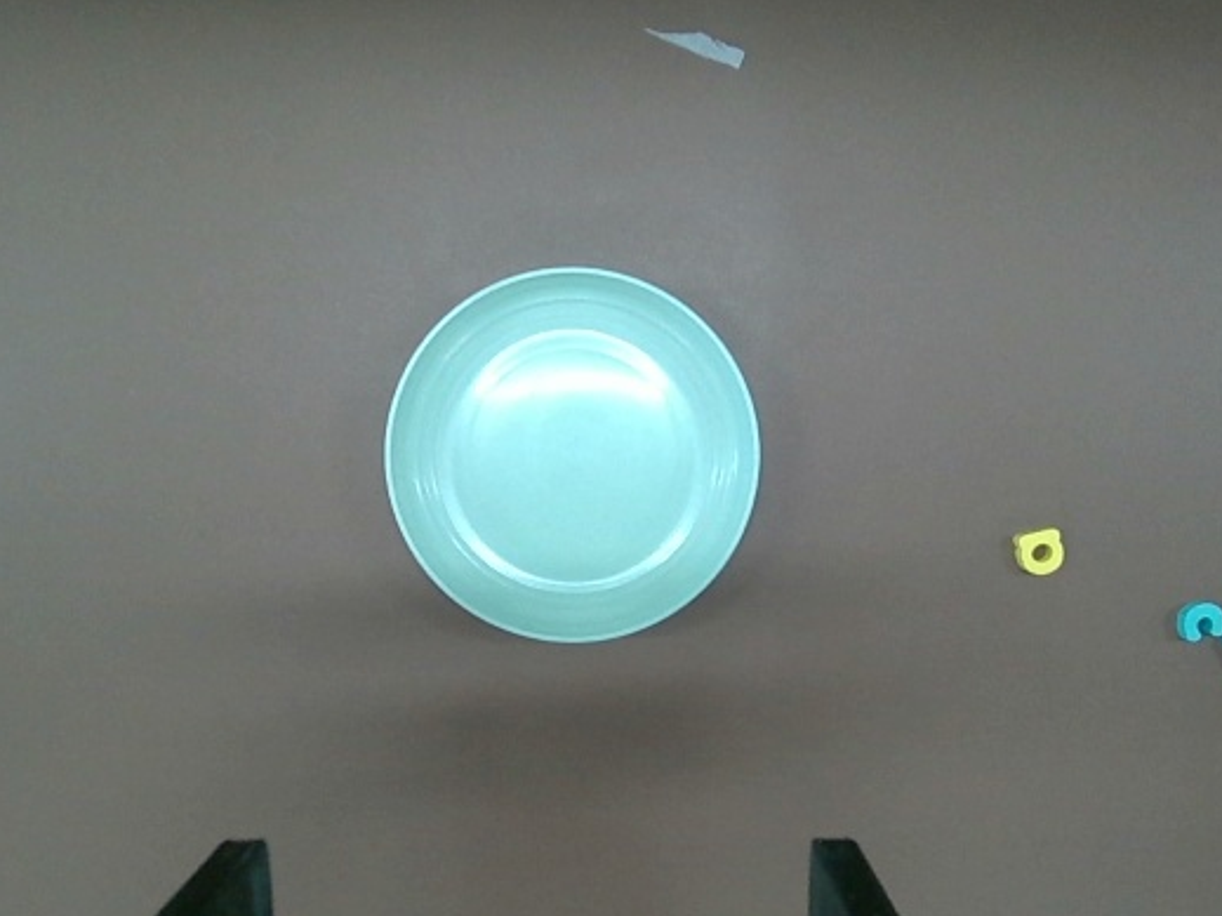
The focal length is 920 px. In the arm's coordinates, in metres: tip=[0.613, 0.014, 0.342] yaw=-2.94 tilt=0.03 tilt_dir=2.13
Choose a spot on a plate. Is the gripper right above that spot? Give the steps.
Plate: pixel (575, 439)
Where the gripper would land: (575, 554)
Error right in the image: about 0.001 m
Error up in the image: about 0.063 m
Image right, in the arm's axes = (cos(yaw), sin(yaw)) = (cos(-2.94), sin(-2.94)) = (-0.980, -0.200)
Image up, in the arm's axes = (-sin(yaw), cos(yaw)) = (0.200, -0.980)
Move = error right * image right + error up * image up = 0.001 * (-0.980, -0.200) + 0.063 * (0.200, -0.980) = (0.012, -0.062) m
Goal = tip + move = (0.613, 0.014) + (0.012, -0.062) = (0.625, -0.048) m
Distance to move = sqrt(0.012^2 + (-0.062)^2) = 0.063 m
Lined up (within 0.02 m)? 0.063 >= 0.02, so no
